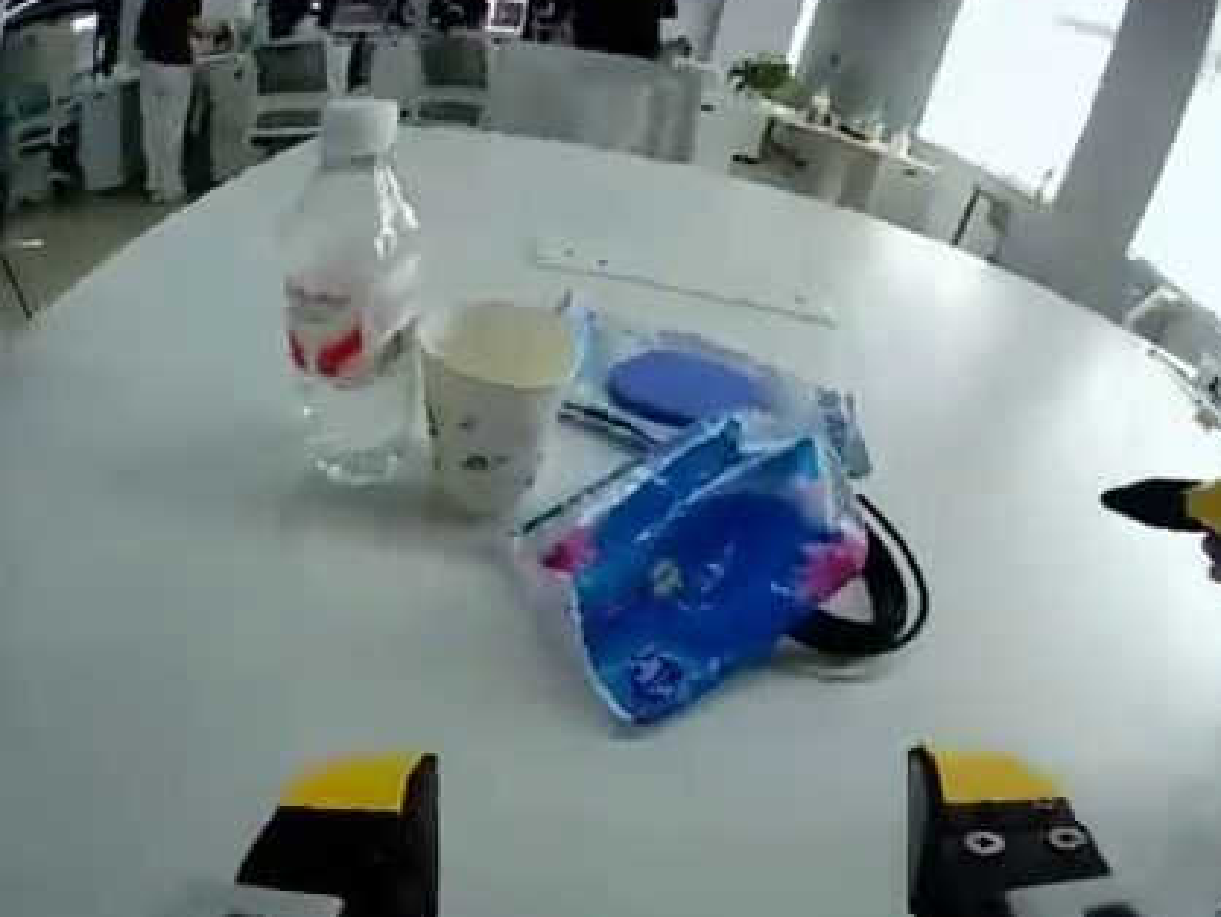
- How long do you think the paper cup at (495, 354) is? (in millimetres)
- 99 mm.
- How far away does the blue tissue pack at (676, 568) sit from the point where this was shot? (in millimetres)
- 255 mm.
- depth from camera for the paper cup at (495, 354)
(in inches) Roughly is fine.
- 10 in.
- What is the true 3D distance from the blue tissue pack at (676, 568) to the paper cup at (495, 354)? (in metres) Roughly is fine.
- 0.12 m.
